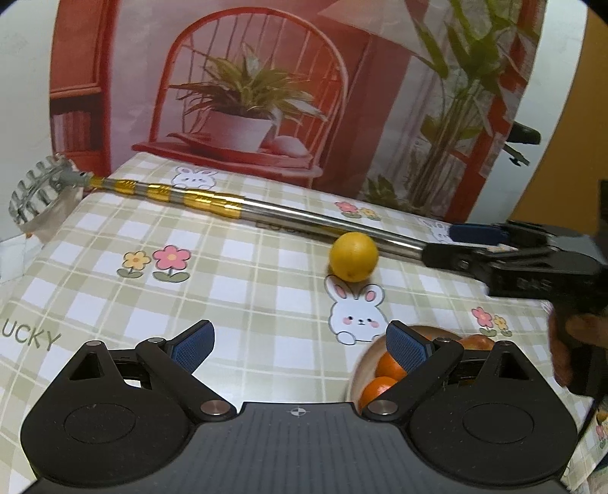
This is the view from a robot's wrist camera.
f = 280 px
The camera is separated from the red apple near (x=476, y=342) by 20.9 centimeters.
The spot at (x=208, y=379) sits 18.8 centimeters from the camera.
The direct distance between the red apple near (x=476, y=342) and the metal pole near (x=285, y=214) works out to 25.9 centimeters.
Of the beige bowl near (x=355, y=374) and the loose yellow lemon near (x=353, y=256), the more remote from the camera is the loose yellow lemon.
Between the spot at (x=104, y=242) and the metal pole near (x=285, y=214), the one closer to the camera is the spot at (x=104, y=242).
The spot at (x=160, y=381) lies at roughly 6.7 centimeters from the camera.
